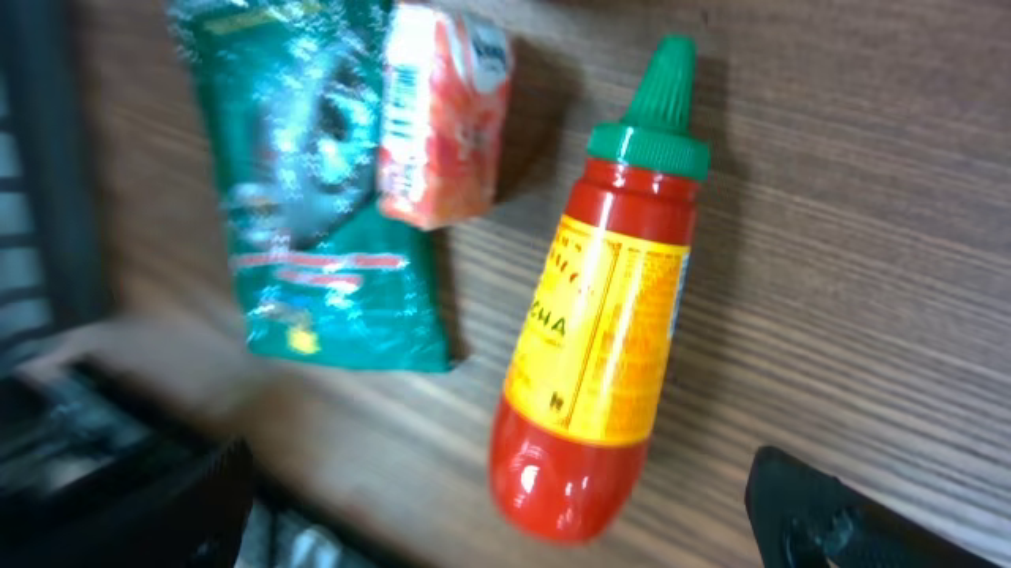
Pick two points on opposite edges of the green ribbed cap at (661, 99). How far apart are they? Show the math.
True span ≈ 4.4 cm
Endpoints: (646, 167), (675, 36)
Span in pixels = √((675 - 646)² + (167 - 36)²) = 134 px
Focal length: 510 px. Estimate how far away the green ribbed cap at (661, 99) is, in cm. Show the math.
Depth = focal length × true span / span in pixels = 510 × 4.4 / 134 = 16.7 cm
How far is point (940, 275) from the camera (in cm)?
16.7
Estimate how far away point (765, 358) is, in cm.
19.7
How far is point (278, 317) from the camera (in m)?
0.28
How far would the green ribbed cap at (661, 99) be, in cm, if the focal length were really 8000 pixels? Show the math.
Depth = focal length × true span / span in pixels = 8000 × 4.4 / 134 = 262.7 cm
